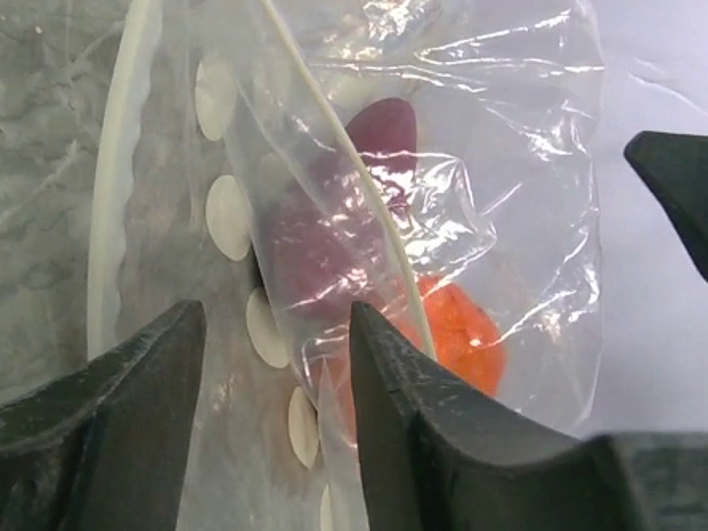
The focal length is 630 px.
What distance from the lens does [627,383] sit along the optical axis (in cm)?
57.0

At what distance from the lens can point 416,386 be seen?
0.102 m

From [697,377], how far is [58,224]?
22.14 inches

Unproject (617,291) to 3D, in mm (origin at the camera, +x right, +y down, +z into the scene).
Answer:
(227, 21, 561)

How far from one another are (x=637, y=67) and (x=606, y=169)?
0.284ft

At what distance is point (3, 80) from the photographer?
0.114 meters

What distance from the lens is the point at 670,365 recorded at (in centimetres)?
55.7

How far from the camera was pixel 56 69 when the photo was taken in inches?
5.04

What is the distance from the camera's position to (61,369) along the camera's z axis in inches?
4.60

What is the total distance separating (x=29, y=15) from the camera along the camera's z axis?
0.404 ft

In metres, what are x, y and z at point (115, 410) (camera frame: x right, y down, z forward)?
(-0.034, 0.021, 0.088)

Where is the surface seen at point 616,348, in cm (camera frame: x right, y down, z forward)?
(22.8, 7.2, 56.8)

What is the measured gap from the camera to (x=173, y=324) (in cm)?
13.2

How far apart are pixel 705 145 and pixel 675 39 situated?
33.6cm

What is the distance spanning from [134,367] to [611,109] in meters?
0.528

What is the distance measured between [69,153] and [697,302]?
543mm

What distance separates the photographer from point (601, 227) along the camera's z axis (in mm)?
557
